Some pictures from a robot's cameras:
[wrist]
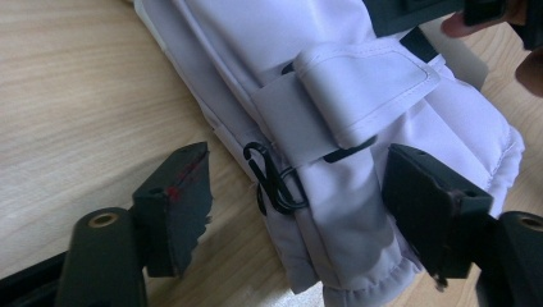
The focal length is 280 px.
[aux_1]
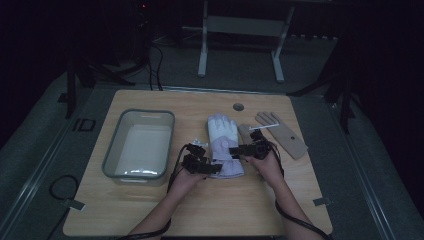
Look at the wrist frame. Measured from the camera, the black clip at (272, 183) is 0.088 m away.
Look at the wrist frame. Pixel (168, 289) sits 0.096 m from the camera.
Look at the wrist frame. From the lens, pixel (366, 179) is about 0.091 m away.
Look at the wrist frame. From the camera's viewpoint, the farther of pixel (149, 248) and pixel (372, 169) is pixel (372, 169).
